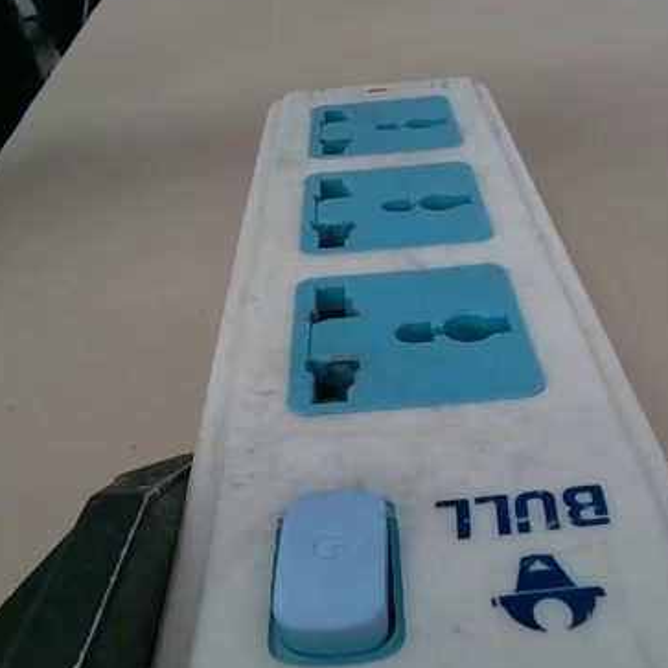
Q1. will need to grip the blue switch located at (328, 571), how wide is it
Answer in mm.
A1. 11 mm

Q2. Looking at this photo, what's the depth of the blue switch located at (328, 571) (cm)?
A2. 6.8 cm

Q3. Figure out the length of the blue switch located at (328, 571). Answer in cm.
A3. 1.6 cm

